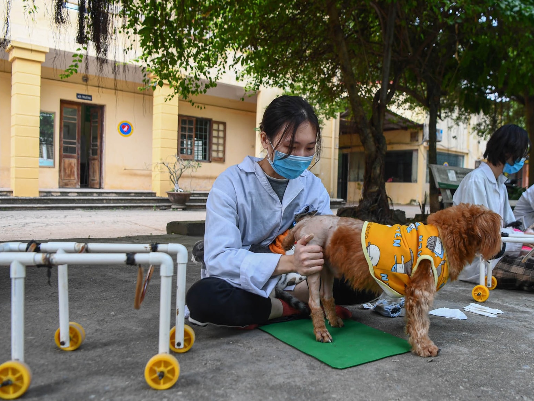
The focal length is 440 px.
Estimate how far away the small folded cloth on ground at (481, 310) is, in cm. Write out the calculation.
Endpoints: (468, 304), (502, 313)
Real size ≈ 25.2 cm
Size in pixels = sqrt((502 - 468)^2 + (313 - 304)^2) = 35 px
Distance = focal length * real size / size in pixels = 440 * 25.2 / 35 = 316.8 cm
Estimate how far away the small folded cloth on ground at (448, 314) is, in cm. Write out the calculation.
Endpoints: (428, 312), (467, 317)
Real size ≈ 27.1 cm
Size in pixels = sqrt((467 - 428)^2 + (317 - 312)^2) = 39 px
Distance = focal length * real size / size in pixels = 440 * 27.1 / 39 = 305.7 cm
